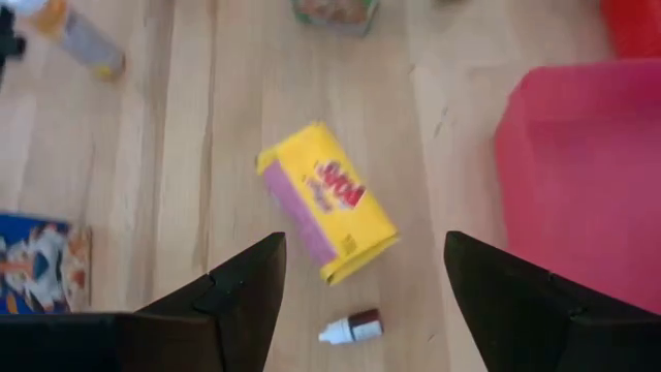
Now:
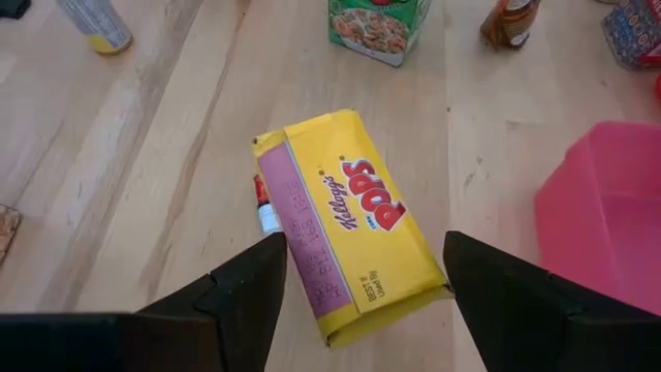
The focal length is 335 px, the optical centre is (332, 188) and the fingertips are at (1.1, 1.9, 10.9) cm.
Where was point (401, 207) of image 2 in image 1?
[361, 189]
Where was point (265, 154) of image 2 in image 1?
[265, 170]
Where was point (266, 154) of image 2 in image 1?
[266, 170]
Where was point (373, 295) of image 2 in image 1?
[350, 249]
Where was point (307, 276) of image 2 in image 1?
[308, 246]
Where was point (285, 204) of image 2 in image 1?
[286, 202]
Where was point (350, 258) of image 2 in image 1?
[332, 230]
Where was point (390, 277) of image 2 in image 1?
[359, 237]
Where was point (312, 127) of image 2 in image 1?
[292, 146]
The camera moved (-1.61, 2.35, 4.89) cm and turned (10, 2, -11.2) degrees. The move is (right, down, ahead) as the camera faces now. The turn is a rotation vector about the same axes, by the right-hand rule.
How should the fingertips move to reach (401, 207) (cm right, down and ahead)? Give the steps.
Same point in image 1: (361, 189)
Lens distortion: small
Without the rotation = (361, 189) rotated by (-10, -2, 11.2) degrees = (343, 252)
Parallax in x = 343 - 401 = -58 px
Pixels from centre = 343 - 332 = 11 px
Depth = (focal length * move right - pixels from centre * move ahead) / parallax = (335 * (-1.61) - 11 * 4.89) / (-58) = (-539.35 - 53.79) / (-58) = -593.14 / (-58) = 10.2 cm
Right of the camera = (x - centre x) * depth / focal length = (401 - 332) * 10.2 / 335 = 2.1 cm
Down from the camera = (y - centre y) * depth / focal length = (207 - 188) * 10.2 / 335 = 0.6 cm
Offset = (right, down, depth) - fingertips = (2.1, 0.6, 10.2) - (1.1, 1.9, 10.9) = (1.0, -1.3, -0.7) cm
Between the fingers? maybe
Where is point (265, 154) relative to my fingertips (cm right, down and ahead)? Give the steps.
Same point in image 1: (265, 170)
Lens distortion: small
Without the rotation = (265, 170) rotated by (-10, -2, 11.2) degrees = (252, 214)
Parallax in y = 214 - 154 = 60 px
Pixels from centre = 214 - 188 = 26 px
Depth = (focal length * move down - pixels from centre * move ahead) / parallax = (335 * 2.35 - 26 * 4.89) / 60 = (787.25 - 127.14) / 60 = 660.11 / 60 = 11.0 cm
Right of the camera = (x - centre x) * depth / focal length = (265 - 332) * 11.0 / 335 = -2.2 cm
Down from the camera = (y - centre y) * depth / focal length = (154 - 188) * 11.0 / 335 = -1.1 cm
Offset = (right, down, depth) - fingertips = (-2.2, -1.1, 11.0) - (1.1, 1.9, 10.9) = (-3.3, -3.0, 0.1) cm
Between the fingers? no
